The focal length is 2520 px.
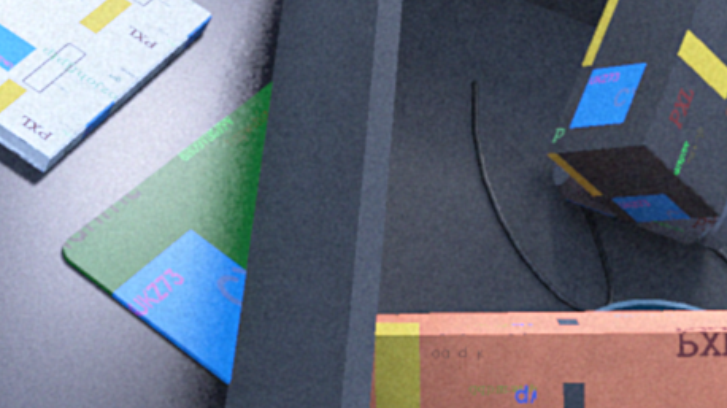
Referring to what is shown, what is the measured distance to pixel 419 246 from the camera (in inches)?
52.16

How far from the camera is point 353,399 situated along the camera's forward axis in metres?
0.970

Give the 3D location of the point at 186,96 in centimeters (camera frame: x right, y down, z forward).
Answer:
(-9.4, -5.7, 134.3)

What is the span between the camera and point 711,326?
1.124 meters

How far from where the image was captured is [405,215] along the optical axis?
133.9 cm

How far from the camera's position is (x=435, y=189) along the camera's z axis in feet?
4.480

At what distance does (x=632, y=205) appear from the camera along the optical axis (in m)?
1.339

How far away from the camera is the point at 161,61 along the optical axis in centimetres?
134.0

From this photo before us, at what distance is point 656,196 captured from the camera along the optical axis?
1.318 m
